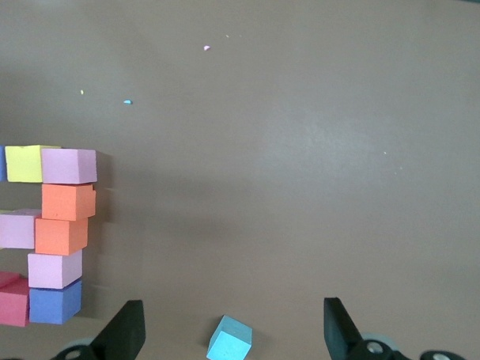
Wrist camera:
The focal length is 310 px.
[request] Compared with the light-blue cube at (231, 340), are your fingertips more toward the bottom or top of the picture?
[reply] top
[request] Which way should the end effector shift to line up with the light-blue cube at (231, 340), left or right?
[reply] left
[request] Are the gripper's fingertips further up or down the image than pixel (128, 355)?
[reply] up
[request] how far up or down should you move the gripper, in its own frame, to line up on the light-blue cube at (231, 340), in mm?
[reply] 247 mm down
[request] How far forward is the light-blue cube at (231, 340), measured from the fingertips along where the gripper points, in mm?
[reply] about 350 mm
